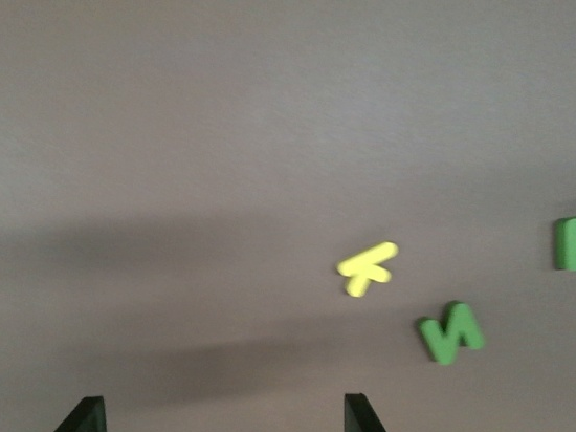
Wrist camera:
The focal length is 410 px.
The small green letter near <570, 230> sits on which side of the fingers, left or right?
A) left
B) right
B
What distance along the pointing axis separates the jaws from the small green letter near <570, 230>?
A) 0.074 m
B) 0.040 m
A
